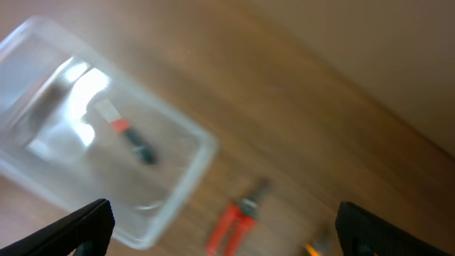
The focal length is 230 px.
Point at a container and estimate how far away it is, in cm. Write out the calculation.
Pixel: (70, 153)
Endpoints: (40, 195), (125, 77)
Span in pixels = √((125 - 40)² + (195 - 77)²) = 145 px
True span ≈ 24.4 cm
Distance = focal length × true span / span in pixels = 230 × 24.4 / 145 = 38.7 cm
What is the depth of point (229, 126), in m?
0.45
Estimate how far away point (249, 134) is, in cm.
45.0
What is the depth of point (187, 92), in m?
0.44
